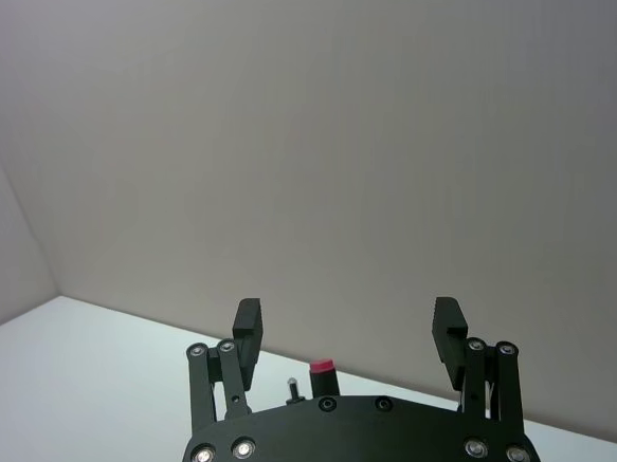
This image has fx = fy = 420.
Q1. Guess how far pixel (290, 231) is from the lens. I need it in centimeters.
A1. 42.4 cm

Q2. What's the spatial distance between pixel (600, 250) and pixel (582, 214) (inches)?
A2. 1.1 in

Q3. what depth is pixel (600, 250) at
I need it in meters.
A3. 0.269 m

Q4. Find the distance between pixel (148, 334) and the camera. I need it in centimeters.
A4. 63.1 cm

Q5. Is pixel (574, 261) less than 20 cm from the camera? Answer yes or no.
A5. No

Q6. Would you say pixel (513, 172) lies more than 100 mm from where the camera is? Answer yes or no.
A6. Yes

